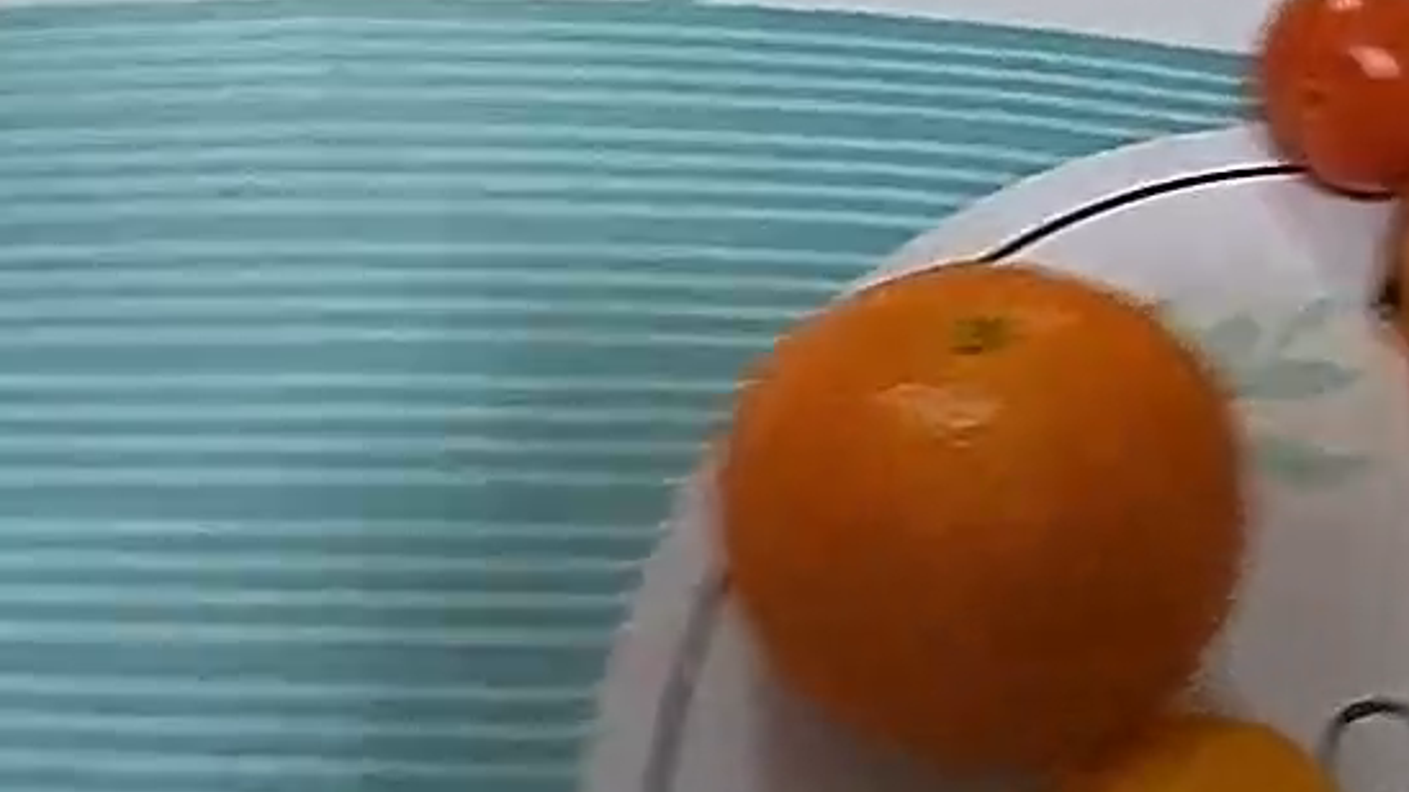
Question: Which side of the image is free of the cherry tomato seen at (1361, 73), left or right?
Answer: Left

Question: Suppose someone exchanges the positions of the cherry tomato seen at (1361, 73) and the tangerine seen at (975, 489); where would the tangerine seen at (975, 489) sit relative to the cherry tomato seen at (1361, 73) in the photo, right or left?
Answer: Right

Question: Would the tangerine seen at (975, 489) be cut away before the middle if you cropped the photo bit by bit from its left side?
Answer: No

